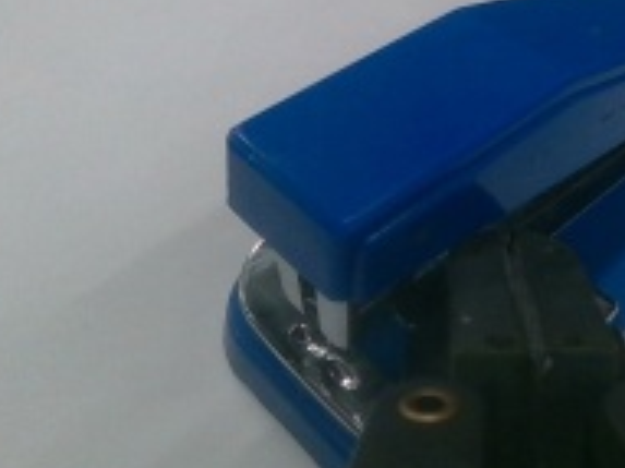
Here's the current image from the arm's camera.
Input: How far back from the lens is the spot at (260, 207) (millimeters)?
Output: The depth is 75 mm.
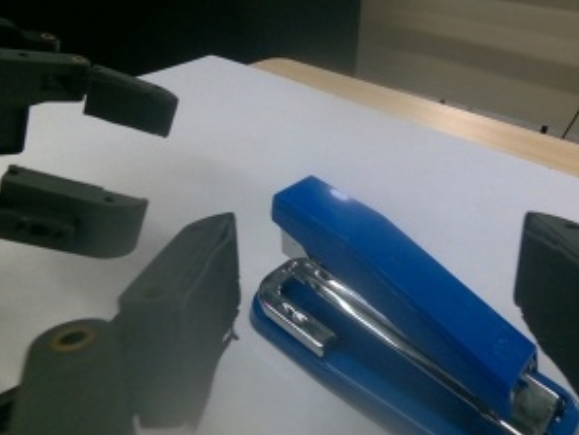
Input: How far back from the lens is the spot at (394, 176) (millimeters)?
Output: The depth is 297 mm.
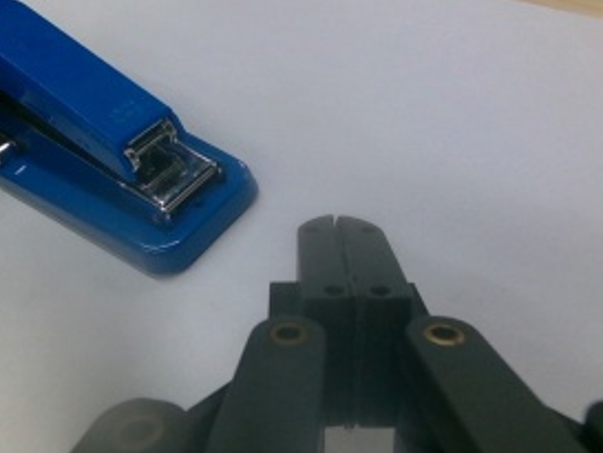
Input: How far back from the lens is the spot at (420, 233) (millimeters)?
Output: The depth is 154 mm.
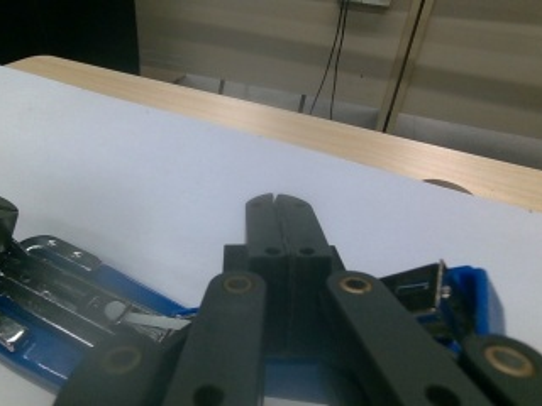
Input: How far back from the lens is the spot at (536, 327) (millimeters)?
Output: The depth is 184 mm.
